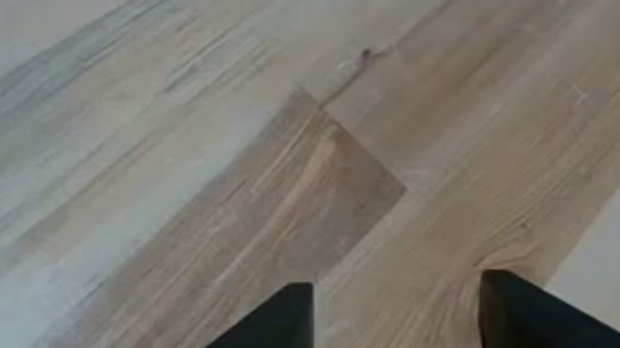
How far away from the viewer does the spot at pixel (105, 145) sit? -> 6.5 in
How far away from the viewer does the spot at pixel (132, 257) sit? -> 6.2 in
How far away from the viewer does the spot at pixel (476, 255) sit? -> 7.1 in
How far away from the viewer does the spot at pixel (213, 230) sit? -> 6.5 in
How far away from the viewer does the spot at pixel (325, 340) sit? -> 6.3 in
